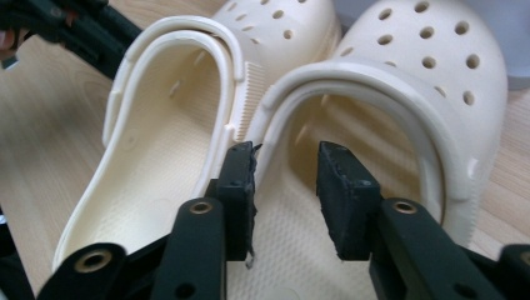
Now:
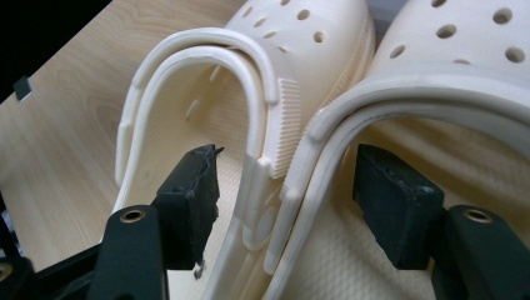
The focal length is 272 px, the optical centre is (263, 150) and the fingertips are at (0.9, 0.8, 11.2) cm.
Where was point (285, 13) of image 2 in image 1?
[263, 11]
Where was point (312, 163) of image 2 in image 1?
[264, 127]
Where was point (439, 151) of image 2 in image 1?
[378, 138]
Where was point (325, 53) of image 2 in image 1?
[292, 48]
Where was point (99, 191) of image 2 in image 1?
[82, 158]
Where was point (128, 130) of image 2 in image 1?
[118, 97]
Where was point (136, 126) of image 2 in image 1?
[126, 95]
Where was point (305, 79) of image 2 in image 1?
[271, 67]
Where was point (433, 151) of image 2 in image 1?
[374, 138]
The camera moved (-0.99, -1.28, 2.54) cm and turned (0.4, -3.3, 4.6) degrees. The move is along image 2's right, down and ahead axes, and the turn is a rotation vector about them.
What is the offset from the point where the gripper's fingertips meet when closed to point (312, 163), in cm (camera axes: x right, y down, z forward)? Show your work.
Match in image 1: (264, 127)
Lens distortion: small
Without the rotation = (264, 127) rotated by (-0.4, 3.3, -4.6) degrees = (278, 128)
Disparity in y = 128 − 163 = -35 px
Pixels from centre = 128 − 150 = -22 px
Depth = (focal length × move down − pixels from centre × move ahead) ÷ disparity = (272 × (-1.28) − (-22) × 2.54) ÷ (-35) = (-348.16 − (-55.88)) ÷ (-35) = -292.28 ÷ (-35) = 8.4 cm
Right of the camera = (x − centre x) × depth ÷ focal length = (312 − 263) × 8.4 ÷ 272 = 1.5 cm
Down from the camera = (y − centre y) × depth ÷ focal length = (163 − 150) × 8.4 ÷ 272 = 0.4 cm
From the fingertips = (right, down, depth) − fingertips = (1.5, 0.4, 8.4) − (0.9, 0.8, 11.2) = (0.6, -0.4, -2.8) cm
Between the fingers? maybe
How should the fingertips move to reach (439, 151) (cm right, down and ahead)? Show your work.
Match in image 1: (378, 138)
Lens distortion: small
Without the rotation = (378, 138) rotated by (-0.4, 3.3, -4.6) degrees = (396, 130)
Disparity in x = 396 − 439 = -43 px
Pixels from centre = 396 − 263 = 133 px
Depth = (focal length × move right − pixels from centre × move ahead) ÷ disparity = (272 × (-0.99) − 133 × 2.54) ÷ (-43) = (-269.28 − 337.82) ÷ (-43) = -607.1 ÷ (-43) = 14.1 cm
Right of the camera = (x − centre x) × depth ÷ focal length = (439 − 263) × 14.1 ÷ 272 = 9.1 cm
Down from the camera = (y − centre y) × depth ÷ focal length = (151 − 150) × 14.1 ÷ 272 = 0.1 cm
From the fingertips = (right, down, depth) − fingertips = (9.1, 0.1, 14.1) − (0.9, 0.8, 11.2) = (8.2, -0.7, 2.9) cm
Between the fingers? no
